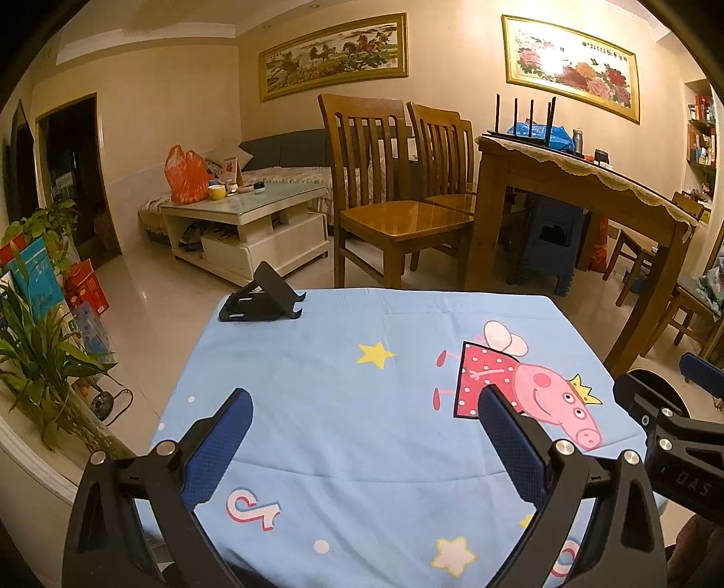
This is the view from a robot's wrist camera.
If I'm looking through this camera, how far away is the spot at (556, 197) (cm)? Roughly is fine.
64 cm
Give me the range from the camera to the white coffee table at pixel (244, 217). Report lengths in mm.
1097 mm
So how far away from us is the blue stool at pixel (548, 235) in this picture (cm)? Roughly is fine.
126 cm
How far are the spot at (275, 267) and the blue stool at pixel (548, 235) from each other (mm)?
1500 mm
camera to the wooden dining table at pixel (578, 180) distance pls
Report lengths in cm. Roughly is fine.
57 cm
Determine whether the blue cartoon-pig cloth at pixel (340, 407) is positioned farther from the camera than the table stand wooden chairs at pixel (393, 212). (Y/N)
N
